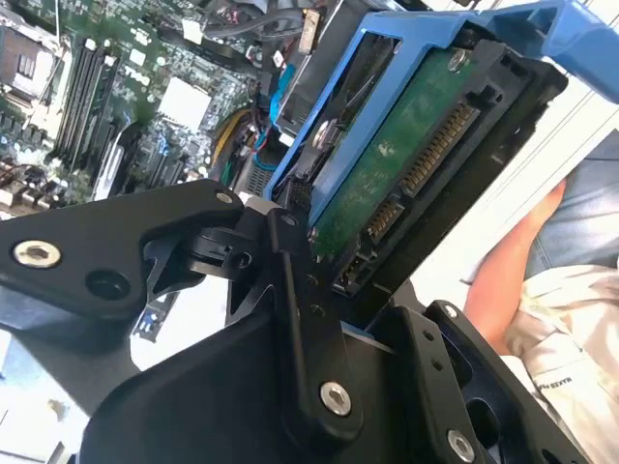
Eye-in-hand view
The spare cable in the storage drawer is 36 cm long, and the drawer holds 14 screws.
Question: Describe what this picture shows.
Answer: A black gripper is at a hard drive in a plastic carrier, with the circuit boards and cables of an opened computer behind it and part of a person at the right.

Question: what is the distance from camera to pixel (149, 166) minus the distance to pixel (254, 237)
I need it in centimetres. Round it. Answer in JSON.
Answer: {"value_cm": 34}

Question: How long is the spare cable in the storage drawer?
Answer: The spare cable is 36 cm long.

Question: From the camera's point of view, which is nearer: pixel (612, 227) or the green circuit board at pixel (387, 164)? Answer in JSON.
Answer: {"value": "green circuit board at pixel (387, 164)"}

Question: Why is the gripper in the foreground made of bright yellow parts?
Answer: The gripper's parts are black, not bright yellow.

Question: Depth to pixel (550, 288), please. I need it in centimetres. Round it. Answer in JSON.
Answer: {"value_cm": 73}

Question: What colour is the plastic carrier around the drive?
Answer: Blue

